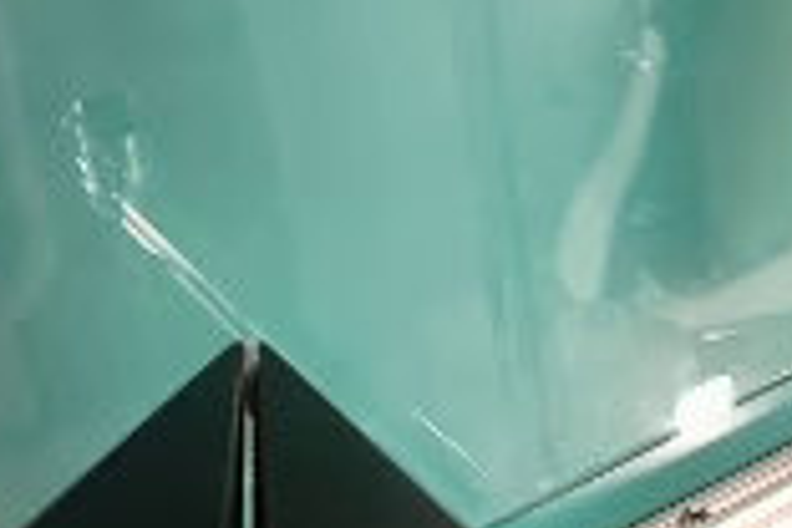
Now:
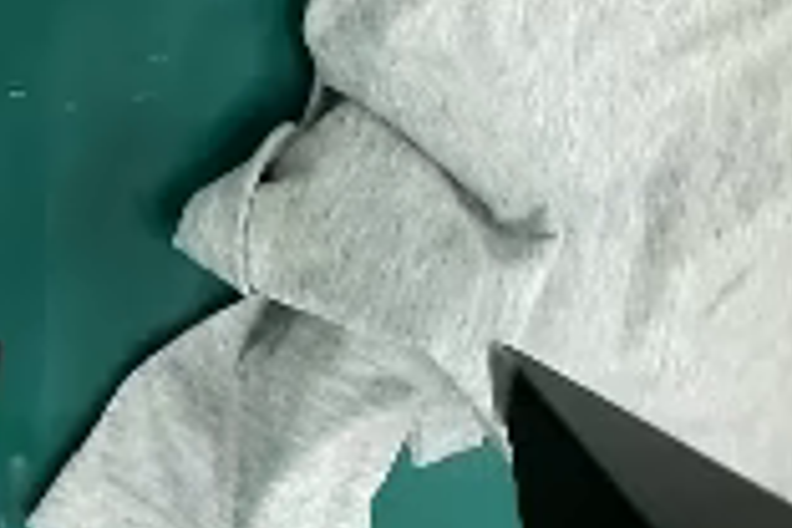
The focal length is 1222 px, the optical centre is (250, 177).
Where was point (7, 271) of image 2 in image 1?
out of view
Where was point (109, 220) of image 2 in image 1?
out of view
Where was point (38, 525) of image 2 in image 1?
out of view
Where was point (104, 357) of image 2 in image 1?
out of view
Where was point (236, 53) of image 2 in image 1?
out of view
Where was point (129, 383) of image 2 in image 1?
out of view
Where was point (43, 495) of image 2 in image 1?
out of view
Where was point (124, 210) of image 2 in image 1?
out of view
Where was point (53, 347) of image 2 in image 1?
out of view
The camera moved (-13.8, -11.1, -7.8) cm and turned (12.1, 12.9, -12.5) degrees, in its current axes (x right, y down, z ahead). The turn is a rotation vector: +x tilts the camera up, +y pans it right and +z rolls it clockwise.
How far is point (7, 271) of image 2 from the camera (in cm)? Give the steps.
Match in image 1: out of view, so can't triangulate
Estimated depth: about 30.0 cm
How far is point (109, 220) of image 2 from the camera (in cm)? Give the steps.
Match in image 1: out of view, so can't triangulate
Estimated depth: about 31.2 cm
